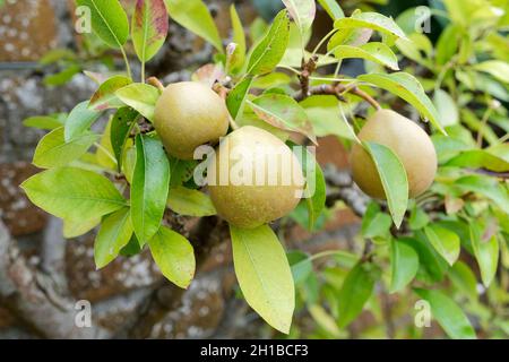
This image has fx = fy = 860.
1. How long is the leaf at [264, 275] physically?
7.4 centimetres.
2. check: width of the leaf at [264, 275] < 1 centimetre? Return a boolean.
false
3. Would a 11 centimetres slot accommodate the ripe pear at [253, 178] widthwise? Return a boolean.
true
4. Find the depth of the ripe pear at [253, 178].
Maybe 53.9 centimetres.
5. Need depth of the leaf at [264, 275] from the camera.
The depth is 57.4 centimetres.
